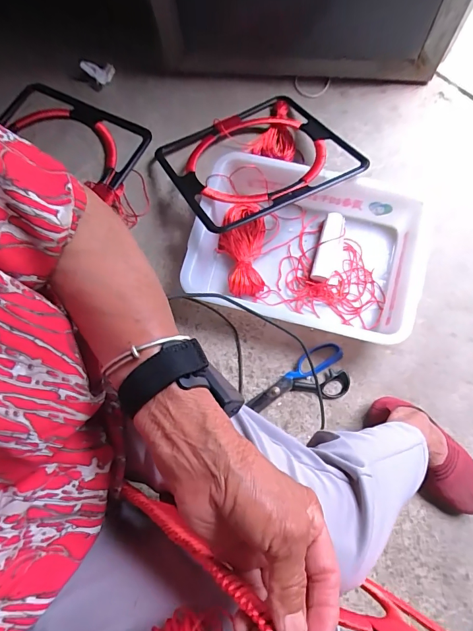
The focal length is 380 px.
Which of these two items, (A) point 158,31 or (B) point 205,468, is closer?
(B) point 205,468

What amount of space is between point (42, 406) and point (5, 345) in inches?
1.98

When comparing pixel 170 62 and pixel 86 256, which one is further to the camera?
pixel 170 62

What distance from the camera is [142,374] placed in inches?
9.66

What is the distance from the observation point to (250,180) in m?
0.800

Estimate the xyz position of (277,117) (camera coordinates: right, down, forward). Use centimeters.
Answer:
(9.1, -42.3, 86.0)

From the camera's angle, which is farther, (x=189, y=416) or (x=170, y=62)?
(x=170, y=62)

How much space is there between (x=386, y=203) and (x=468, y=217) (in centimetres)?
18.9

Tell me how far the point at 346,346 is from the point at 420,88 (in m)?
0.603

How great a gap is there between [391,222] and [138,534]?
2.333 feet

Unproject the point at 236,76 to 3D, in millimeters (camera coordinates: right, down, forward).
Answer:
(3, -577, 984)

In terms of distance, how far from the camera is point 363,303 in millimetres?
747

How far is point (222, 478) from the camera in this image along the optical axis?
21.2cm

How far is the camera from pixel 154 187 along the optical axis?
0.896m

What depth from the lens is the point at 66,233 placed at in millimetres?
262

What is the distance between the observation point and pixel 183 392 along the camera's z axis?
9.33 inches

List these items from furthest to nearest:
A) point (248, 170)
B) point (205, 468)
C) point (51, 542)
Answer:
point (248, 170) > point (51, 542) > point (205, 468)

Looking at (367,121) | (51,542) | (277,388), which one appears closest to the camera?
(51,542)

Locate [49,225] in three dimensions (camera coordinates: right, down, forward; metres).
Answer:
(-0.117, -0.055, 0.249)

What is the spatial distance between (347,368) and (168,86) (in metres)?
0.808

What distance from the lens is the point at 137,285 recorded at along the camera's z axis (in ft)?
0.882

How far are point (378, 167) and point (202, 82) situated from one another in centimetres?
47.4

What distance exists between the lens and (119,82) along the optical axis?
3.252ft
